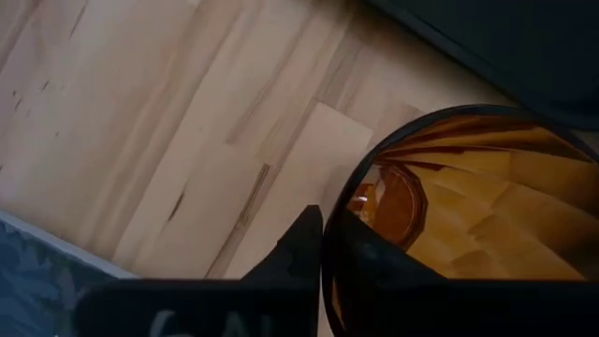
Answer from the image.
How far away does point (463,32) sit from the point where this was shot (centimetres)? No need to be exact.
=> 20
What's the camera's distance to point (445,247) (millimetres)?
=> 115
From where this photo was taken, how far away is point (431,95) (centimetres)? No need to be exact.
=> 20
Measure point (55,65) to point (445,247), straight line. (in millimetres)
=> 242
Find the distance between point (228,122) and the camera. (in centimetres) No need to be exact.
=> 19
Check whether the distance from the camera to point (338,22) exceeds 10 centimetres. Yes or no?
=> Yes
